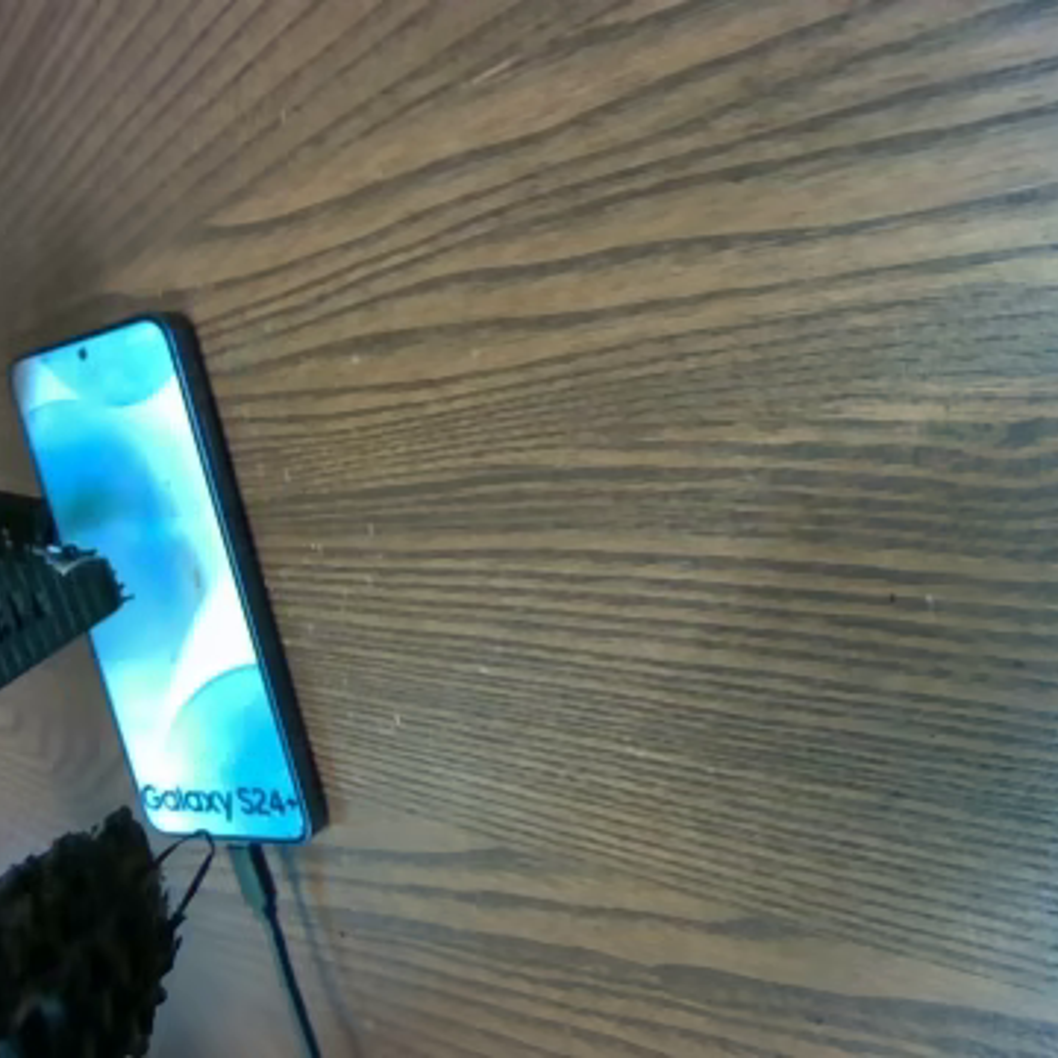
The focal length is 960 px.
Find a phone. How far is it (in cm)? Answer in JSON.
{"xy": [113, 392], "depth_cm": 27.0}
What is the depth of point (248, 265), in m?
0.234
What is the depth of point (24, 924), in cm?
7.2
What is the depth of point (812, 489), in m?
0.152
